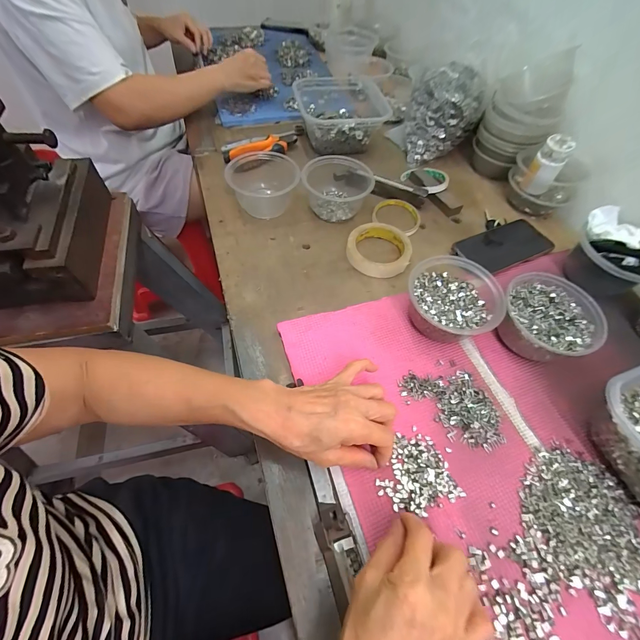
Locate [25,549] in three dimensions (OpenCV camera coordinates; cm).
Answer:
(-19.1, 14.9, 20.7)

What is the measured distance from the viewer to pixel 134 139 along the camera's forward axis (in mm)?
736

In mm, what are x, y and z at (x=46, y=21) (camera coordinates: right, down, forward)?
(-434, -473, 506)

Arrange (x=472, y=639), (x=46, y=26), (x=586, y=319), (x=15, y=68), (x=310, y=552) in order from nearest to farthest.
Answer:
(x=472, y=639)
(x=310, y=552)
(x=586, y=319)
(x=46, y=26)
(x=15, y=68)

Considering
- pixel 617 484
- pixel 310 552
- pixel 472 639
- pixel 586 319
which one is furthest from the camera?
pixel 586 319

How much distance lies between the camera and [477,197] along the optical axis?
1.949 ft

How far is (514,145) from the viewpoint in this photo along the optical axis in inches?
23.12

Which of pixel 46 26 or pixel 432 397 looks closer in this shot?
pixel 432 397

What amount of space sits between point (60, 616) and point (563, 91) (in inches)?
33.70

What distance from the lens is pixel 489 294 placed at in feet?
1.350

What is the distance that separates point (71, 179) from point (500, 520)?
2.303 feet

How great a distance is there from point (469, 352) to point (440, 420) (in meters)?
0.105

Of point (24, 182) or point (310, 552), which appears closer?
point (310, 552)

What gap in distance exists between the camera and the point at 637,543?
11.98 inches

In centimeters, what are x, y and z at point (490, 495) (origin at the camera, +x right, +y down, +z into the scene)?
(17.3, 17.9, 32.4)

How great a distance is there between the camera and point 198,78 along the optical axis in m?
0.630

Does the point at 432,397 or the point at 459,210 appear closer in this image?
the point at 432,397

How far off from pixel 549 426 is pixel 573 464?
42 millimetres

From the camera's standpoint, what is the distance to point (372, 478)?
0.326 meters

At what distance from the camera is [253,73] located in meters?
0.640

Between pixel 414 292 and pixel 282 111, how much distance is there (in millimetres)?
562

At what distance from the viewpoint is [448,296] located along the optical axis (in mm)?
423

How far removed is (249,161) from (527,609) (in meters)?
0.692
